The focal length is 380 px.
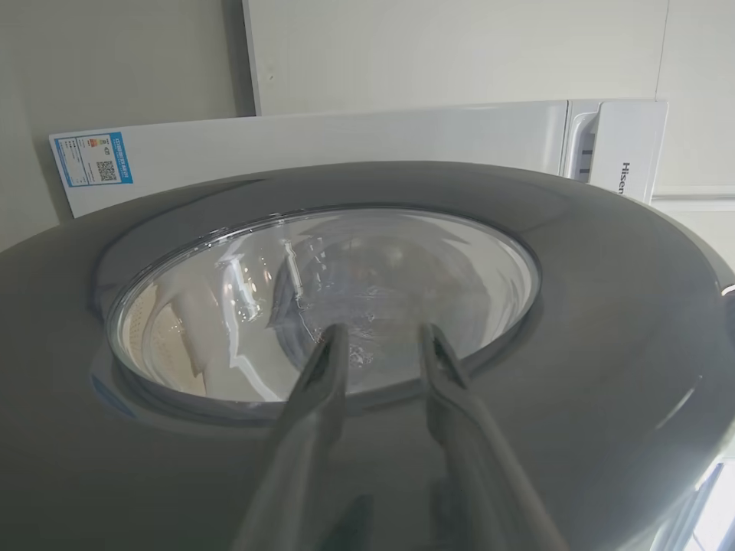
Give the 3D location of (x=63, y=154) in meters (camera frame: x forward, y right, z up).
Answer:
(0.457, -0.370, 0.148)

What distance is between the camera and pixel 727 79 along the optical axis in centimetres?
79.6

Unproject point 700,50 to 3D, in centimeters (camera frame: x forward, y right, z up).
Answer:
(78.5, 72.9, 49.5)

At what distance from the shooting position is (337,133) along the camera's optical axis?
1.420ft

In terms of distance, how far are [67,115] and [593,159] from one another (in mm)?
672

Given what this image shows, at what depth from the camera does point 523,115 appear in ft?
1.333

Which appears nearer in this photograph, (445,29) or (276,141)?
(276,141)

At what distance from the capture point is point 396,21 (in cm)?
83.0

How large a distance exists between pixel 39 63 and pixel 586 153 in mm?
670

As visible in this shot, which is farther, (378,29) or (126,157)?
(378,29)

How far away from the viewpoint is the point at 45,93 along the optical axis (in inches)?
18.65

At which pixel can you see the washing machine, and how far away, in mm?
(344, 137), 434 mm

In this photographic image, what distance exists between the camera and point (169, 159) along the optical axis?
1.498 ft

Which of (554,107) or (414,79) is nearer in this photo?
(554,107)

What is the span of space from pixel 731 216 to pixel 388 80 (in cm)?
91.4

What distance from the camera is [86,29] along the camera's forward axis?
1.735 ft

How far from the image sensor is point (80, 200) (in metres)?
0.472

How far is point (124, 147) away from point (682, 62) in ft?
3.584
